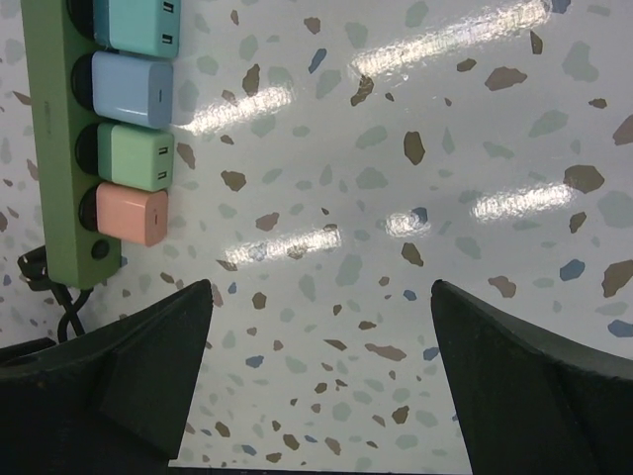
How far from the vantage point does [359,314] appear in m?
0.292

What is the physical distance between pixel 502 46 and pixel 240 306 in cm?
25.4

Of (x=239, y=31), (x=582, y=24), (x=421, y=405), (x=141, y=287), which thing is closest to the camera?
(x=582, y=24)

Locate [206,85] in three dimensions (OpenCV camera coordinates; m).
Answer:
(-0.080, -0.107, 0.263)

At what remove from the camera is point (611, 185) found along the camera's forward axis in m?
0.220

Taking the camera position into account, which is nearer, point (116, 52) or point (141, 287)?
point (116, 52)

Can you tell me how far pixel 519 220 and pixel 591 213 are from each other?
3.9 cm

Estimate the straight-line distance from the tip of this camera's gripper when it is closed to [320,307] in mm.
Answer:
152

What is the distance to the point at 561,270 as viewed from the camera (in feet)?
0.797

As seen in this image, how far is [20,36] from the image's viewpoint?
0.287m

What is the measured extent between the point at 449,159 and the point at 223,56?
161 millimetres

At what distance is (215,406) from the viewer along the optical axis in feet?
1.203

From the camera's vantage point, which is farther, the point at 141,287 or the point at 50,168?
the point at 141,287

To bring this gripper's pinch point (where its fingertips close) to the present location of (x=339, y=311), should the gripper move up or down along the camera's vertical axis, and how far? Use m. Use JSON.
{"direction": "down", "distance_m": 0.033}

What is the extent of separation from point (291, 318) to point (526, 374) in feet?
0.794

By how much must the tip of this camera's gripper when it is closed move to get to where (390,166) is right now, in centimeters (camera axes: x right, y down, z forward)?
(4.3, -6.7, 10.0)

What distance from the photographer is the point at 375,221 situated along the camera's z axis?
0.264 m

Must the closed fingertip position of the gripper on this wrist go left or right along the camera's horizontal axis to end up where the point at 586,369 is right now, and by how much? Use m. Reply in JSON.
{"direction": "right", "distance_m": 0.046}

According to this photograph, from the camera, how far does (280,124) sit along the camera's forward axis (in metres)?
0.259

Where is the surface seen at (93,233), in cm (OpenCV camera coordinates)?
(-17.6, -0.8, 29.4)

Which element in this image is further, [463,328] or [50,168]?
[50,168]

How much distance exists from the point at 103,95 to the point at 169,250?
0.123m

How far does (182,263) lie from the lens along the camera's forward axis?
0.320 m

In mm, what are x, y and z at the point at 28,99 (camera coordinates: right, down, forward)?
(-234, -114, 304)

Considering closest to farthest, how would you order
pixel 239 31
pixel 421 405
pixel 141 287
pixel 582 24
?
1. pixel 582 24
2. pixel 239 31
3. pixel 421 405
4. pixel 141 287

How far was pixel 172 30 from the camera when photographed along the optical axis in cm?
24.8

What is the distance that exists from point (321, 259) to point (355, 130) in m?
0.094
